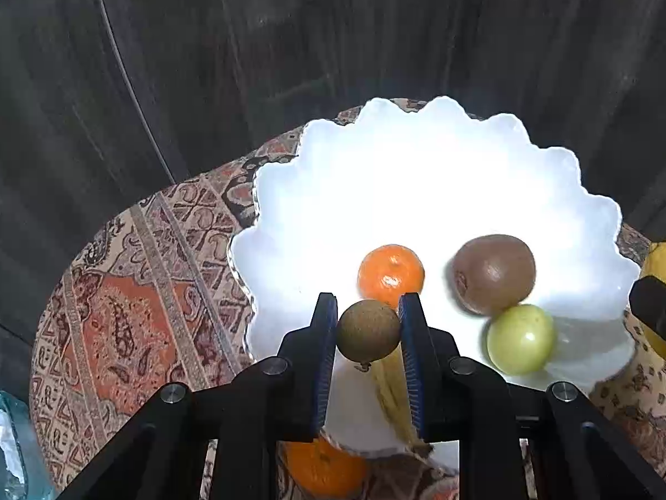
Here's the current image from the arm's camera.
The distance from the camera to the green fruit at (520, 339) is 18.4 cm.
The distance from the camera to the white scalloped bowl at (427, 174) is 29.5 cm.
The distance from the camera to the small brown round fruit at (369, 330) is 10.5 cm.
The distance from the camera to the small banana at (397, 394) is 15.6 cm.
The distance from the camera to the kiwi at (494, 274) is 20.6 cm.
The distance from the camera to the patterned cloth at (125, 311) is 22.3 cm.
